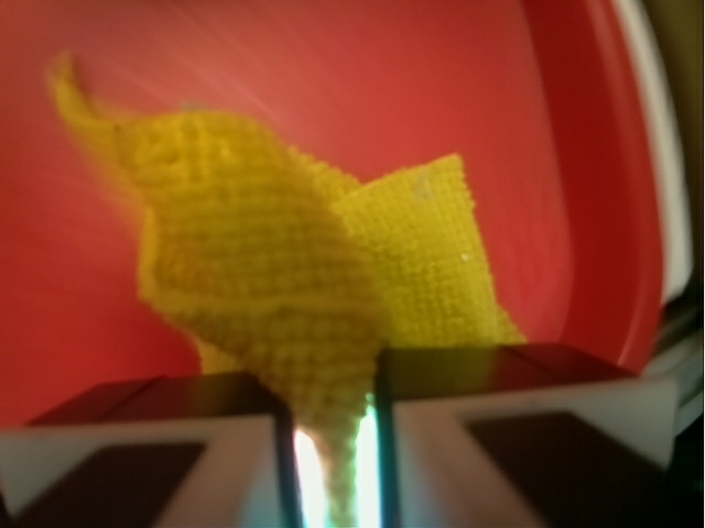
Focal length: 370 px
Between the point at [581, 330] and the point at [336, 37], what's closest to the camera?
The point at [336, 37].
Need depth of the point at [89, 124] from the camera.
7.9 cm.
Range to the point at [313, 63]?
8.8 cm.
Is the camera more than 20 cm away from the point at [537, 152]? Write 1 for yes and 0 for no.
0
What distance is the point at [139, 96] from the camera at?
8.1 cm.
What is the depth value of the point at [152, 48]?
7.9 cm.
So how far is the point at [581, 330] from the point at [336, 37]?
11.1 cm.
